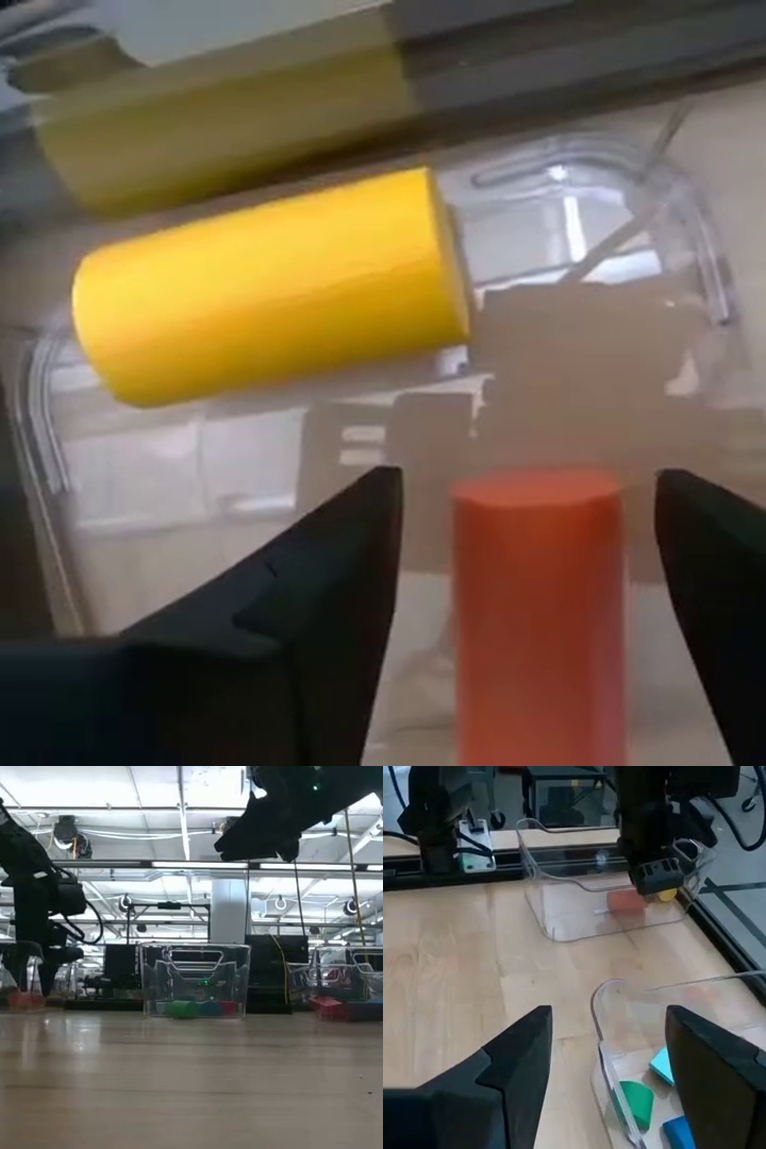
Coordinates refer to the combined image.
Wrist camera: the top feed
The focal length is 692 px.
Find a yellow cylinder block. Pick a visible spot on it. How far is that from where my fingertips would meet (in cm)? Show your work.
Where the fingertips would meet: pixel (528, 511), depth ≈ 11.0 cm
Yellow cylinder block: pixel (271, 288), depth ≈ 9.4 cm
Ahead = object depth − fingertip depth = 9.4 − 11.0 = -1.6 cm
Right of the fingertips ≈ -3.6 cm
Down from the fingertips ≈ -3.3 cm
Total distance = √(ahead² + right² + down²) = √((-1.6)² + (-3.6)² + (-3.3)²) = 5.1 cm
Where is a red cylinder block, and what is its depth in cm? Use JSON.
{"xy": [539, 620], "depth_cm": 10.2}
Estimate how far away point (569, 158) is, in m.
0.120
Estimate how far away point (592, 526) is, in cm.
10.3
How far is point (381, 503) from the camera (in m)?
0.094
